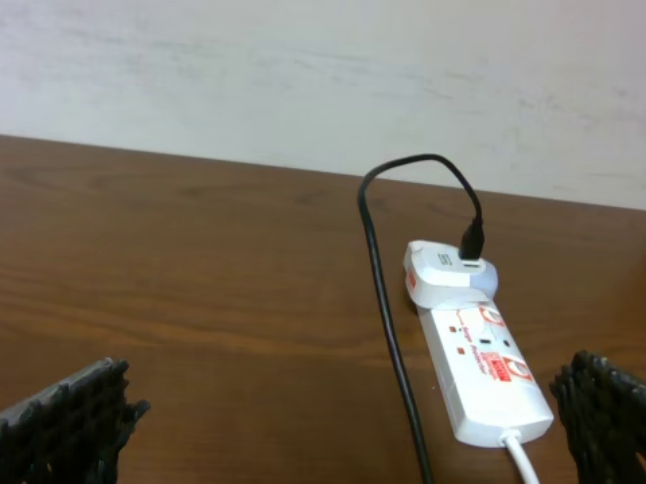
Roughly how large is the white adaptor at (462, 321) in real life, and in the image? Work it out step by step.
Physical span ~ 16.4 cm
Endpoints: (431, 243), (513, 450)
Span in the image = sqrt((513 - 431)**2 + (450 - 243)**2) = 223 px
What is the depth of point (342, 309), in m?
0.366
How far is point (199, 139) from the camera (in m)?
0.581
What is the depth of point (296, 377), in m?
0.301
